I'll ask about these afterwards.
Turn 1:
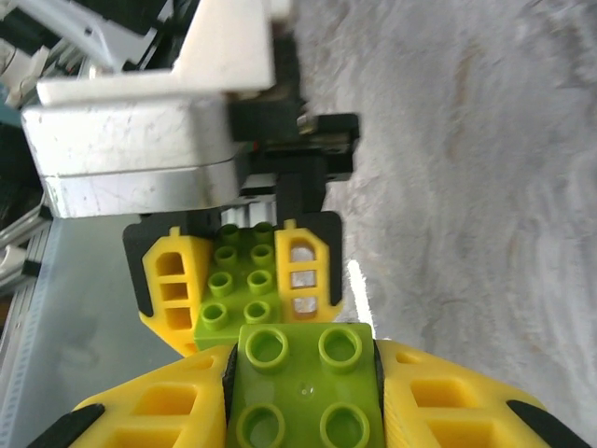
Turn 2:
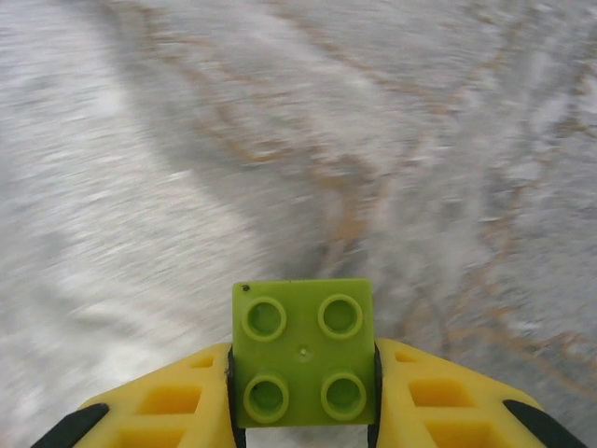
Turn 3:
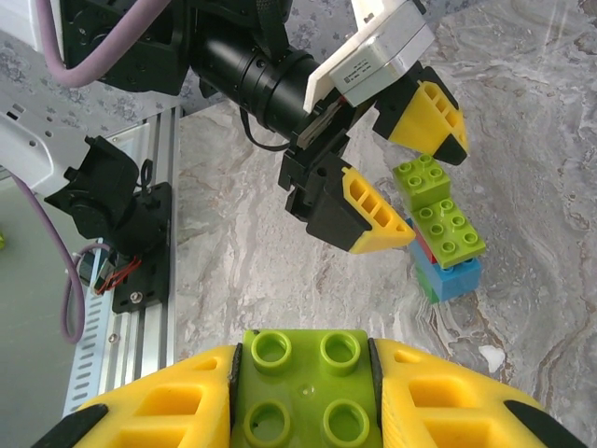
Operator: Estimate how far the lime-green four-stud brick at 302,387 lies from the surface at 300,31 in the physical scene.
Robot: approx. 651 millimeters
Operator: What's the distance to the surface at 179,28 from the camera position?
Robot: approx. 229 millimeters
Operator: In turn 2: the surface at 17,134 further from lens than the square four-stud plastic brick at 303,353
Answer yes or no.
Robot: yes
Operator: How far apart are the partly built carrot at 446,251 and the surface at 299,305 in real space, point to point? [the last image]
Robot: approx. 176 millimeters
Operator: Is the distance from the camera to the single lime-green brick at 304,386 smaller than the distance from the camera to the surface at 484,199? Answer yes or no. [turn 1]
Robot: yes
